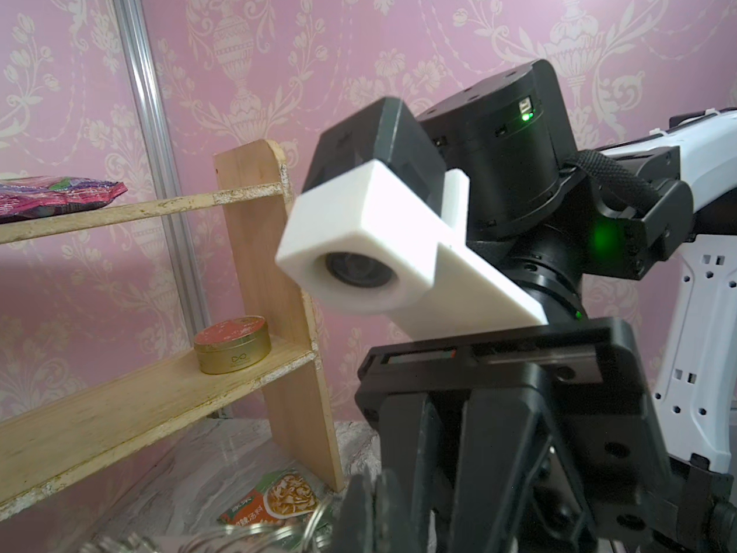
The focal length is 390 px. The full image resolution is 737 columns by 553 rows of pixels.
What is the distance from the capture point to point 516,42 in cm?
58.6

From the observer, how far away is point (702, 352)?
34.8cm

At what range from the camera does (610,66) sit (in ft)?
1.843

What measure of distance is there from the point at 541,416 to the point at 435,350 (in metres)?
0.045

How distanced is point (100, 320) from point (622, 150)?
755 millimetres

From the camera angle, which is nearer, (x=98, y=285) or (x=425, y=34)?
(x=425, y=34)

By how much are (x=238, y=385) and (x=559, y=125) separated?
1.406ft

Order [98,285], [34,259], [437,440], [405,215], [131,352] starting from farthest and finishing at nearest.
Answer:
[131,352] > [98,285] > [34,259] > [437,440] > [405,215]

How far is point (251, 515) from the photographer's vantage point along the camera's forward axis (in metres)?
0.554

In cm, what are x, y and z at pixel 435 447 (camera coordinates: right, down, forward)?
(2.2, 5.3, 13.2)

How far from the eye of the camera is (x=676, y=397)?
35.6cm

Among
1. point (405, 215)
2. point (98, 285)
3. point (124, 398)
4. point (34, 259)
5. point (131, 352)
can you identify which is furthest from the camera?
point (131, 352)

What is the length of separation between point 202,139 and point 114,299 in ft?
1.041

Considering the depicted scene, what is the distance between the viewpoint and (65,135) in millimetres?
620

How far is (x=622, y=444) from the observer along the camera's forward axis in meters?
0.125

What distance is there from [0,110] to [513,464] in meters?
0.740

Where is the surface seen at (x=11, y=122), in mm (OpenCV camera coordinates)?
(-497, -201, 553)

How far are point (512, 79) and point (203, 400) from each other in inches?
17.22

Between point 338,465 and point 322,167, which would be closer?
point 322,167

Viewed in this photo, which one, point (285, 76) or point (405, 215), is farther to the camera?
point (285, 76)

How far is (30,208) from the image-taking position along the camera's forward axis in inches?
13.27

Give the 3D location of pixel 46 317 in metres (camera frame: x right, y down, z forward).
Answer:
(-0.472, 0.057, 0.586)

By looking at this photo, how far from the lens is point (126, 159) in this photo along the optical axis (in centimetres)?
72.4
